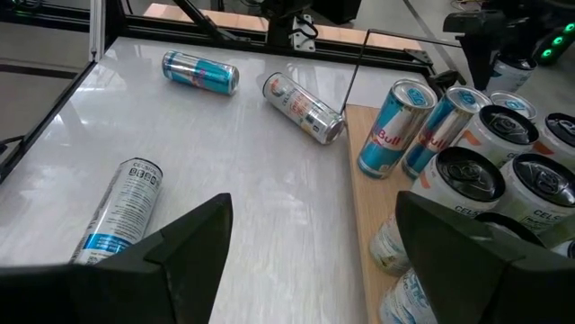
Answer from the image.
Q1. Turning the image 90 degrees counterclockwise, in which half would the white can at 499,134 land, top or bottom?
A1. Top.

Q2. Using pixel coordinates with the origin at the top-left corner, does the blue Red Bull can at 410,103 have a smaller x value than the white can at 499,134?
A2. Yes.

